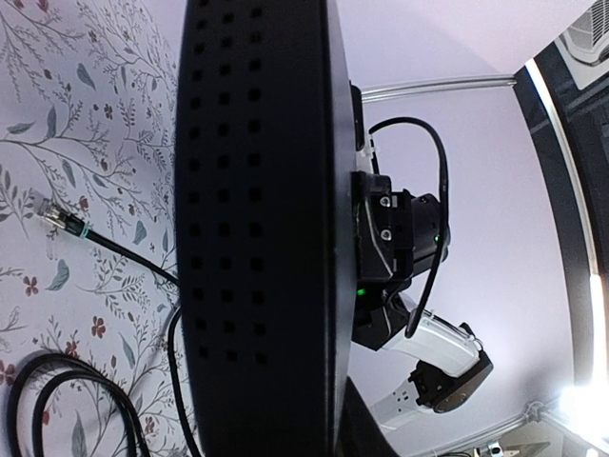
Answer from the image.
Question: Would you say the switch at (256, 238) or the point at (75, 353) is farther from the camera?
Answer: The point at (75, 353).

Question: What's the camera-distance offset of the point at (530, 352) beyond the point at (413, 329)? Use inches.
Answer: ~16.6 in.

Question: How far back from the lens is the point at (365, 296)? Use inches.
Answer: ~12.0 in.

